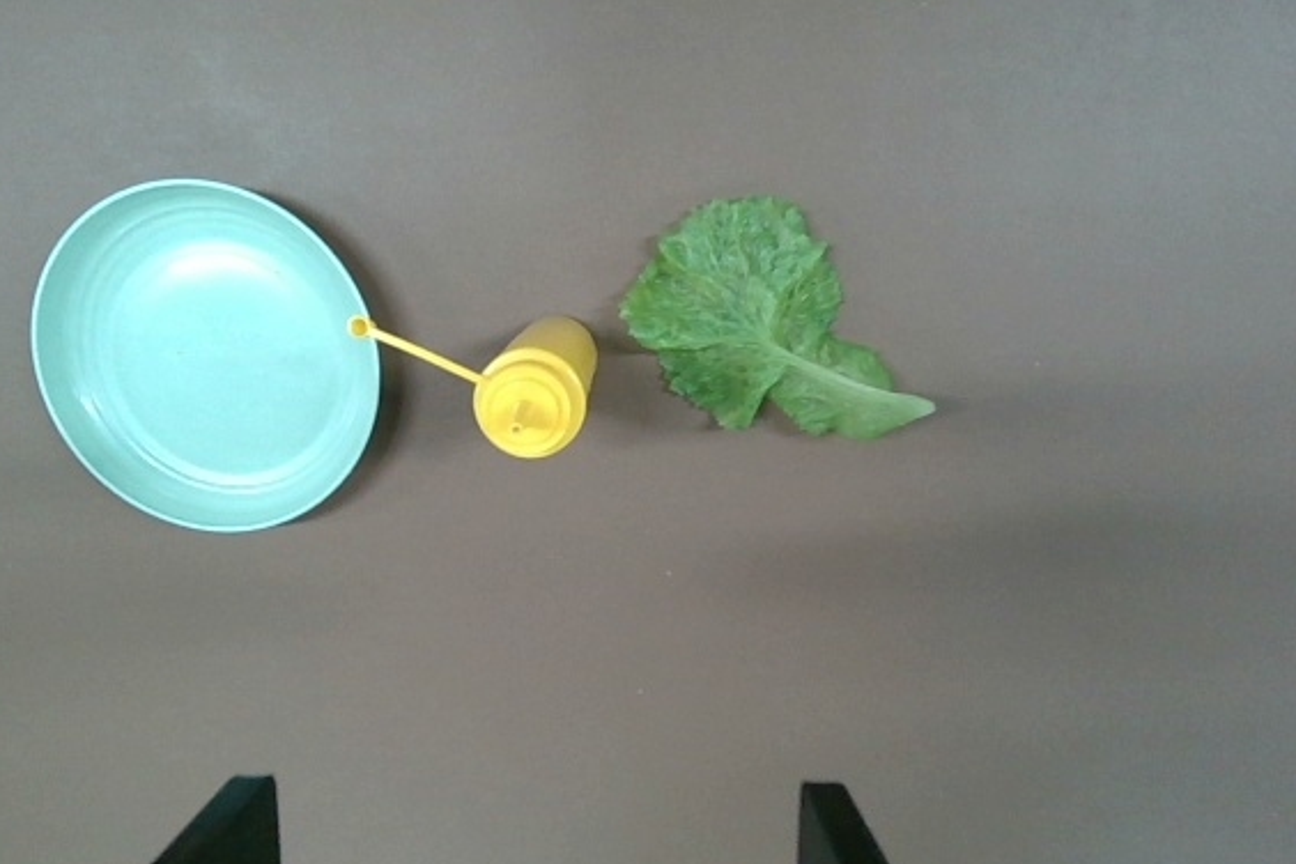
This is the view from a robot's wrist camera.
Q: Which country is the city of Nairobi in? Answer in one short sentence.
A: Nairobi is in Kenya.
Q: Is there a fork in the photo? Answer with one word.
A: No
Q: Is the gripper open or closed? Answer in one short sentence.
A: The gripper is open.
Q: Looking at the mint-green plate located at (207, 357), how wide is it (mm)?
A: 197 mm.
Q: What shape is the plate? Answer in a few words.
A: Round, like a circle
